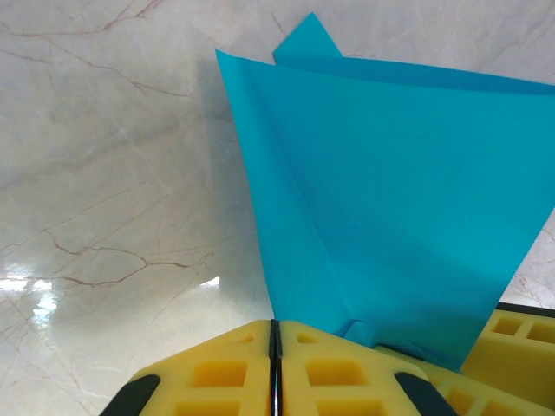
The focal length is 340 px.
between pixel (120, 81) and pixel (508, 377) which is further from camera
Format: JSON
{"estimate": "pixel (508, 377)"}
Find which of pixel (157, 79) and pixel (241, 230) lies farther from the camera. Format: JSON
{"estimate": "pixel (241, 230)"}
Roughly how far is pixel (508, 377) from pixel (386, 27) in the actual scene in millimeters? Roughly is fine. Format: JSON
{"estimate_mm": 123}
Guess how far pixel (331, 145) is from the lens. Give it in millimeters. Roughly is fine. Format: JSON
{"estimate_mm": 98}
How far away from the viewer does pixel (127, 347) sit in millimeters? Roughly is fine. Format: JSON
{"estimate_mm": 106}
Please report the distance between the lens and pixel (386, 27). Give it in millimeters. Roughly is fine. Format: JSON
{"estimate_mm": 111}
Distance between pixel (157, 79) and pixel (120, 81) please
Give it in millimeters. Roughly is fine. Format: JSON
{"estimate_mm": 9}
